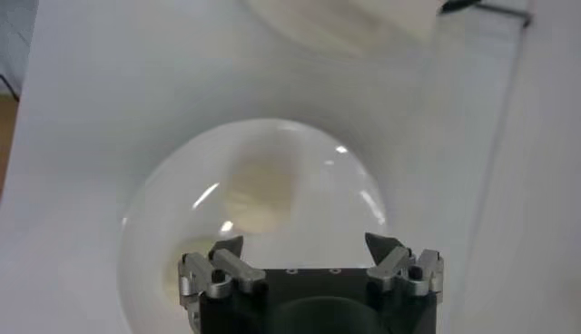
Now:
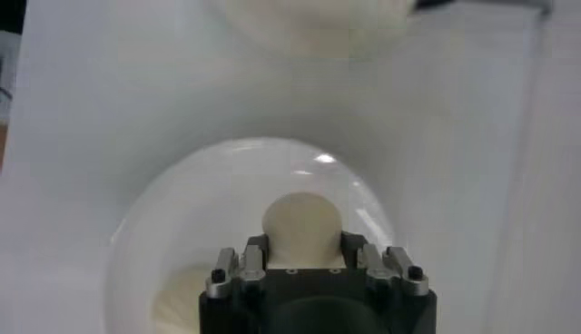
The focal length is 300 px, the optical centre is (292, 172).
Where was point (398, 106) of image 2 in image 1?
[396, 100]
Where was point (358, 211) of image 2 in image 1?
[360, 192]
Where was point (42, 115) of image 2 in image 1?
[57, 85]
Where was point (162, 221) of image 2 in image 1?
[175, 195]
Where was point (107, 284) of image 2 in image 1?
[120, 255]
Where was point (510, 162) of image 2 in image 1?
[489, 157]
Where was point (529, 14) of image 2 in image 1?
[515, 25]
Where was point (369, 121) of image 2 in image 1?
[371, 111]
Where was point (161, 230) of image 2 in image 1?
[174, 205]
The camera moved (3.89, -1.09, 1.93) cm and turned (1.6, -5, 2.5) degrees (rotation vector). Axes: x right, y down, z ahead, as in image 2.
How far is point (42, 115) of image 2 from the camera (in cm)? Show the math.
Same point in image 1: (57, 85)
Lens distortion: small
With the camera's turn undone = (57, 85) rotated by (-1.6, 5, -2.5) degrees = (95, 108)
Disparity in x = 95 - 42 = 53 px
Pixels from centre = 95 - 292 = -197 px
Depth = (focal length * move right - pixels from centre * move ahead) / disparity = (300 * 3.89 - (-197) * 1.93) / 53 = (1167 - (-380.21)) / 53 = 1547.21 / 53 = 29.2 cm
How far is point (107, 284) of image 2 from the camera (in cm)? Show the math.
Same point in image 1: (120, 255)
Lens distortion: small
With the camera's turn undone = (120, 255) rotated by (-1.6, 5, -2.5) degrees = (156, 267)
Disparity in x = 156 - 107 = 49 px
Pixels from centre = 156 - 292 = -136 px
Depth = (focal length * move right - pixels from centre * move ahead) / disparity = (300 * 3.89 - (-136) * 1.93) / 49 = (1167 - (-262.48)) / 49 = 1429.48 / 49 = 29.2 cm
